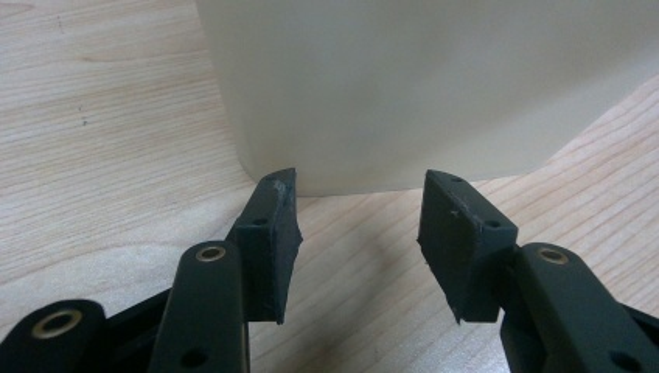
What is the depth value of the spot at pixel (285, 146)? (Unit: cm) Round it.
10 centimetres.

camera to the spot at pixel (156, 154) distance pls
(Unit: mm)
133 millimetres.

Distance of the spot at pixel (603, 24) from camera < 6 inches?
Yep.

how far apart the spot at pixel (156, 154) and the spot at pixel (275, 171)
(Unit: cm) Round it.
6 centimetres.

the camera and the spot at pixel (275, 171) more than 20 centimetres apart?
Nope.

